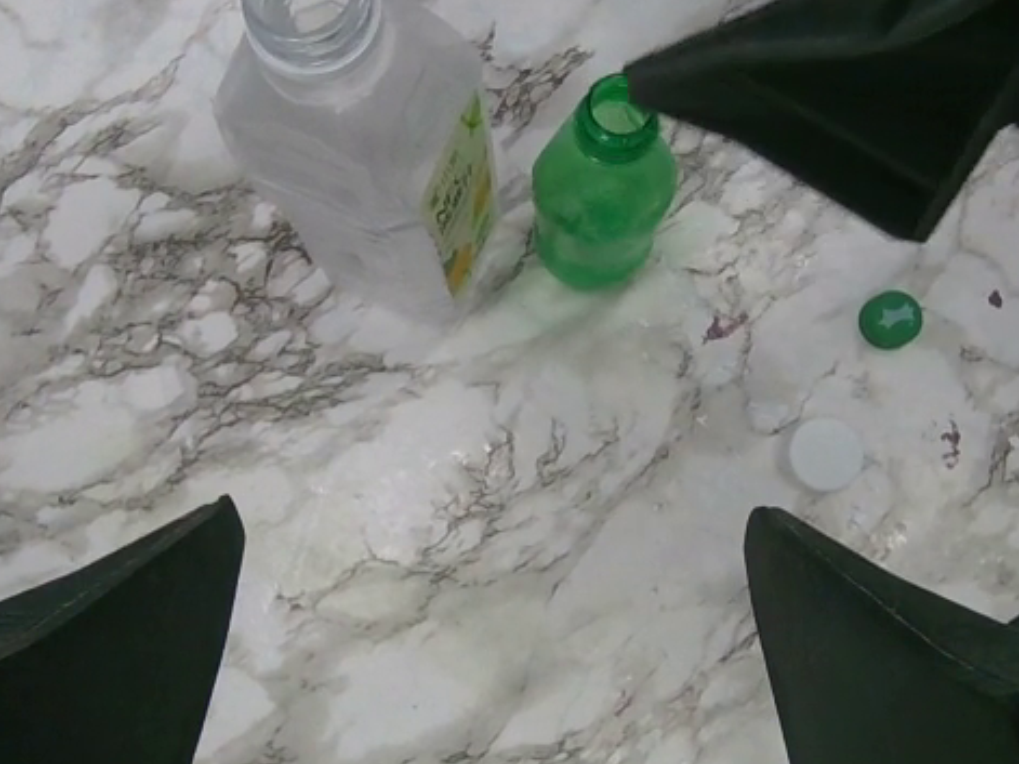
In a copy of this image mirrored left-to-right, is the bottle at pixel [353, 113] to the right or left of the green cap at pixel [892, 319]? right
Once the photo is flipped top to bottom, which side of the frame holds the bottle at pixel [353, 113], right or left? left
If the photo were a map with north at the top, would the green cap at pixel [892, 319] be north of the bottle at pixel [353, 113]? no
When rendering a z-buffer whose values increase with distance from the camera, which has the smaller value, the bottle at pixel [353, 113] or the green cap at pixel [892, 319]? the bottle
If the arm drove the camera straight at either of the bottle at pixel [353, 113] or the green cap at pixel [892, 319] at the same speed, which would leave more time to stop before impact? the green cap
